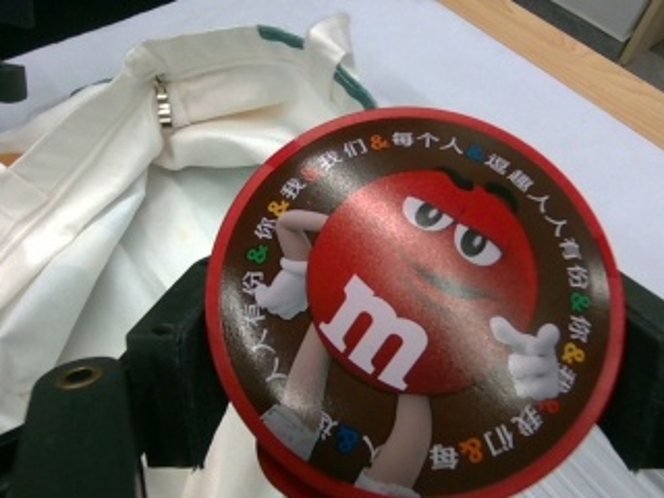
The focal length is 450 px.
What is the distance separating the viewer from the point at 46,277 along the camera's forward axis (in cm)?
27.6

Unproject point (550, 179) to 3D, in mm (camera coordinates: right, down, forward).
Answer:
(38, -12, 75)

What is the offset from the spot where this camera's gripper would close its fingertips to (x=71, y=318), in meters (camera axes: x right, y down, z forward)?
(-0.166, 0.034, 0.159)

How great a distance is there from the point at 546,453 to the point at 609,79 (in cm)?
46.6

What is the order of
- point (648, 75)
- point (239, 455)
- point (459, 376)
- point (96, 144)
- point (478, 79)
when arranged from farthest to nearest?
point (648, 75), point (478, 79), point (96, 144), point (239, 455), point (459, 376)

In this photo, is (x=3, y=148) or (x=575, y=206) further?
(x=3, y=148)

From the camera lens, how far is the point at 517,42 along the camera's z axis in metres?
0.45

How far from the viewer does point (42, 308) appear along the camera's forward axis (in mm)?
264

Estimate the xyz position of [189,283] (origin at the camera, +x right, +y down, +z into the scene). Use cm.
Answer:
(-2.6, 0.6, 8.3)

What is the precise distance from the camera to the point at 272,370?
0.07 m

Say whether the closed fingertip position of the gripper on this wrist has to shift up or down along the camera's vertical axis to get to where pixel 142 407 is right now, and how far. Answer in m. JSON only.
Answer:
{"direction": "down", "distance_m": 0.018}

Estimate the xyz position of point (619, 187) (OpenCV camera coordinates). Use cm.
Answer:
(21.8, -4.6, 32.8)

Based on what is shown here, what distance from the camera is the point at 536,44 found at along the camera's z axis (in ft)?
1.46

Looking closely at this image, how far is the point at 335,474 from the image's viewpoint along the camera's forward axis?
0.214 ft

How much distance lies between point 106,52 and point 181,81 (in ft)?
0.63

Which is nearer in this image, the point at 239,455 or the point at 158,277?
the point at 239,455

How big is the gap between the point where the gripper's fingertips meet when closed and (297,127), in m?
0.24

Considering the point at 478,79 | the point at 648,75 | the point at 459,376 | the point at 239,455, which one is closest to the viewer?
the point at 459,376

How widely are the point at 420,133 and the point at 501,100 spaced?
34.5cm

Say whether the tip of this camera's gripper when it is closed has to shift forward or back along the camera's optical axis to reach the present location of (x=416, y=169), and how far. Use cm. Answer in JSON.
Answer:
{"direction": "back", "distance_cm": 3.3}

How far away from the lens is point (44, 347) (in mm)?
261

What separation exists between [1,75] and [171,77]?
91 millimetres

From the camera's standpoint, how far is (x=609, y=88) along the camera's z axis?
0.41 m

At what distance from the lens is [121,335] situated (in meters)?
0.28

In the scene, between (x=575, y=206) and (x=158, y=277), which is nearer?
(x=575, y=206)

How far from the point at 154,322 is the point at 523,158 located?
67 mm
